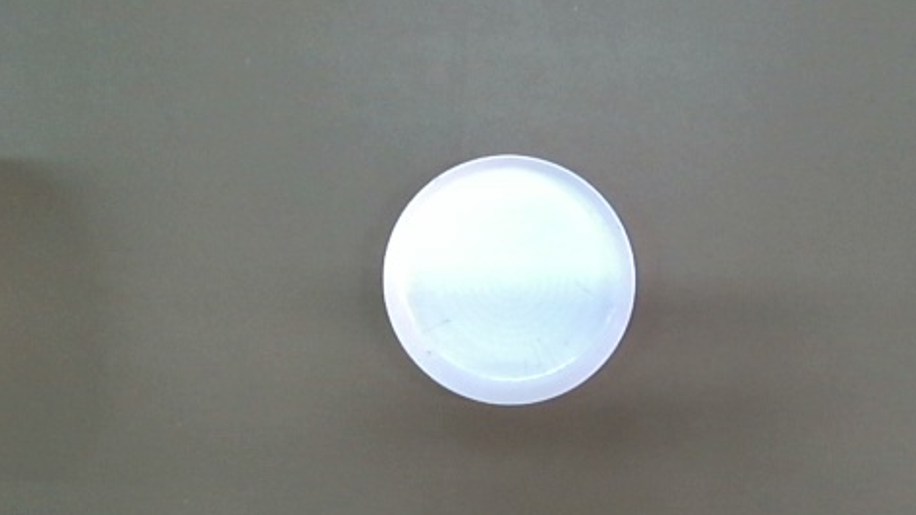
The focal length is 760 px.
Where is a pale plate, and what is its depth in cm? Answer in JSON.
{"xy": [509, 281], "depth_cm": 56.5}
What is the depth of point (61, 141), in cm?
56.3
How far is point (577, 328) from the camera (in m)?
0.57
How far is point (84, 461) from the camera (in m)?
0.61
